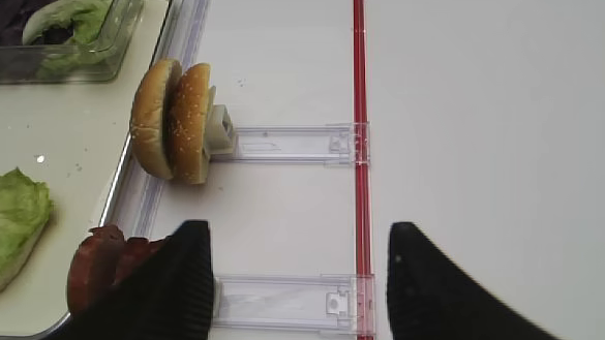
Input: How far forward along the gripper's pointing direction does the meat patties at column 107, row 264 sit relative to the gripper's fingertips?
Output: 15.2cm in the pointing direction.
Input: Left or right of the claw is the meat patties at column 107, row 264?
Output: Hmm, left.
